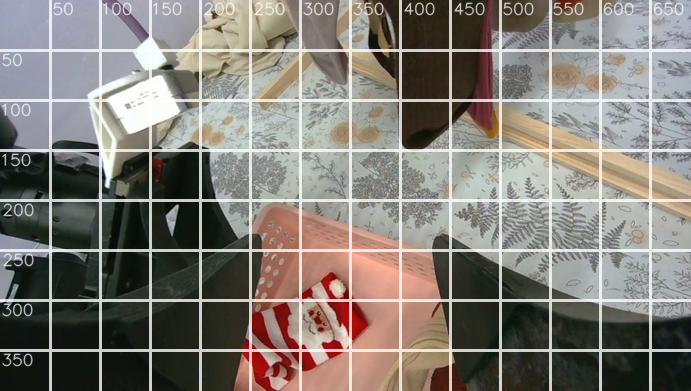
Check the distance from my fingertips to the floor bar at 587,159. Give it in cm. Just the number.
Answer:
31.8
